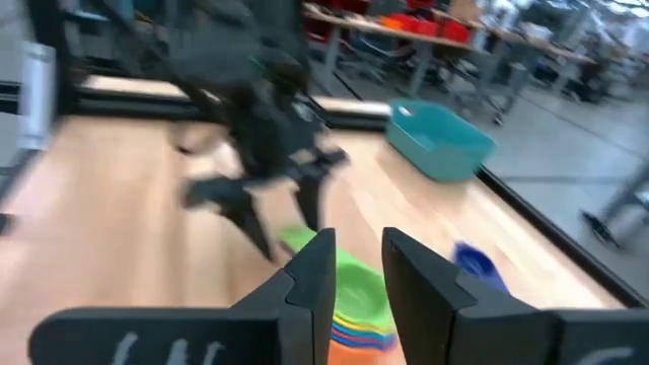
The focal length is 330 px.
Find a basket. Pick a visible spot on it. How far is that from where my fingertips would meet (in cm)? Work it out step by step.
Where the fingertips would meet: pixel (358, 239), depth ≈ 10.9 cm
Basket: pixel (444, 146), depth ≈ 54.7 cm
Ahead = object depth − fingertip depth = 54.7 − 10.9 = 43.8 cm
Right of the fingertips ≈ 18.7 cm
Down from the fingertips ≈ -8.1 cm
Distance = √(ahead² + right² + down²) = √(43.8² + 18.7² + (-8.1)²) = 48.3 cm
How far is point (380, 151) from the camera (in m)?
0.64
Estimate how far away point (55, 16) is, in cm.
43.9
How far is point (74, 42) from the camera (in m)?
0.48
